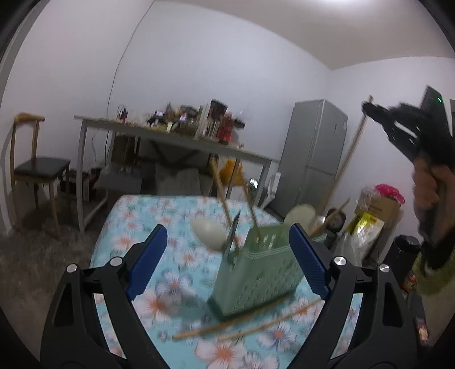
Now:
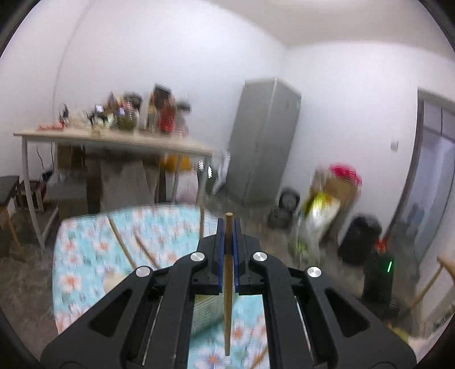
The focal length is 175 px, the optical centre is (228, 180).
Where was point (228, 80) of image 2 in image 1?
[279, 100]
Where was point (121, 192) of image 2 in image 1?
[174, 193]
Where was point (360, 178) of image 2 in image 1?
[402, 198]
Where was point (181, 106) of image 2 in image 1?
[236, 122]
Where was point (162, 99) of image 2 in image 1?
[218, 113]
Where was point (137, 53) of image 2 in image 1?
[192, 69]
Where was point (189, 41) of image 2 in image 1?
[241, 61]
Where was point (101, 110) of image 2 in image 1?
[162, 115]
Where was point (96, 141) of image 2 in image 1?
[160, 133]
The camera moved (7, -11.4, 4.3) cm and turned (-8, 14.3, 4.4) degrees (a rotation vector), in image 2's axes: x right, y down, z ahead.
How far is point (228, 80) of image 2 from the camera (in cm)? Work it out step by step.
In image 1: (279, 100)
Lens distortion: too large to triangulate
Estimated depth ≈ 216.4 cm
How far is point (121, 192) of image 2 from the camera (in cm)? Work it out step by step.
In image 1: (174, 193)
Lens distortion: too large to triangulate
Estimated depth ≈ 112.5 cm
